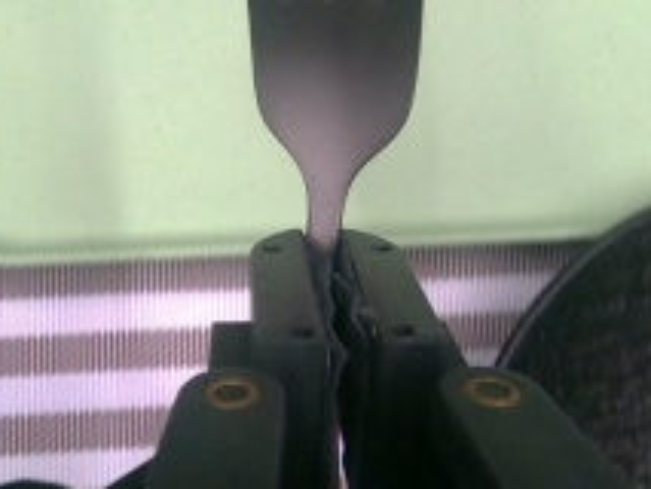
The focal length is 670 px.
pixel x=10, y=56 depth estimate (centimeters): 19.4
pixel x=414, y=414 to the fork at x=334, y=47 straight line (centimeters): 5.7
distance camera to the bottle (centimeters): Not visible
